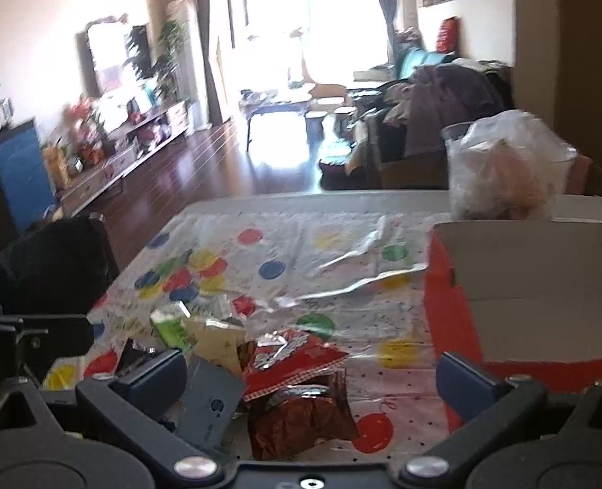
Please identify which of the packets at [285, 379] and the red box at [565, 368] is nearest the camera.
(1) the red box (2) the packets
1
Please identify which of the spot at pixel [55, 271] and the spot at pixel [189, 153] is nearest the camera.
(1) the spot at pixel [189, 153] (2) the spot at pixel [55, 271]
2
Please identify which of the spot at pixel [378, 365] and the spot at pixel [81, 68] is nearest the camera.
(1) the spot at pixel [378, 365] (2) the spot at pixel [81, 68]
1
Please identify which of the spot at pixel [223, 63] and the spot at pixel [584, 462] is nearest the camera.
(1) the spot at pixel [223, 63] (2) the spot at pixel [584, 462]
2
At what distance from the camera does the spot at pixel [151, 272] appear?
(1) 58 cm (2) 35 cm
1
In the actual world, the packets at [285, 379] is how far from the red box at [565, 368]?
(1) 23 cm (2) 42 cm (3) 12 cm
1
